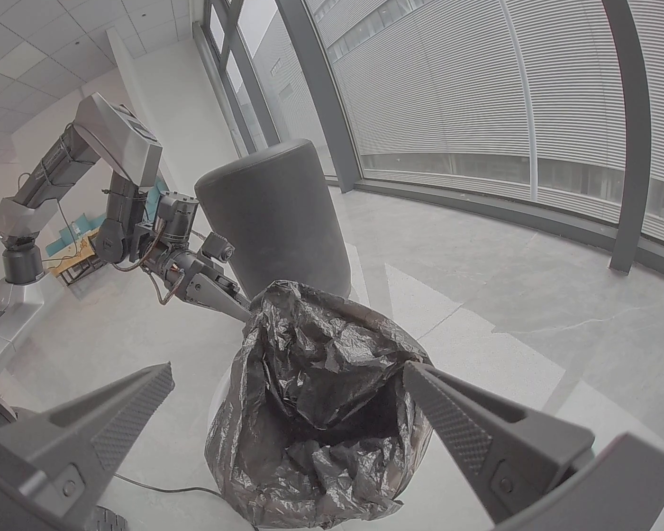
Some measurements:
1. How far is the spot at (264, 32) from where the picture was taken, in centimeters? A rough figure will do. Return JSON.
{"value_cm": 155}
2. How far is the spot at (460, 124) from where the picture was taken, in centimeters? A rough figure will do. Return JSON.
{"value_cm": 85}
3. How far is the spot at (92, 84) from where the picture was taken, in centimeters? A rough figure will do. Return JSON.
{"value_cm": 208}
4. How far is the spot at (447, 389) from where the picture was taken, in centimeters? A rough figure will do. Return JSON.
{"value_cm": 8}
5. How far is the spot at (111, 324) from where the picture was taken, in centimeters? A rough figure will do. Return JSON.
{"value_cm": 91}
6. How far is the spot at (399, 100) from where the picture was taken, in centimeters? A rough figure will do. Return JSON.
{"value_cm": 103}
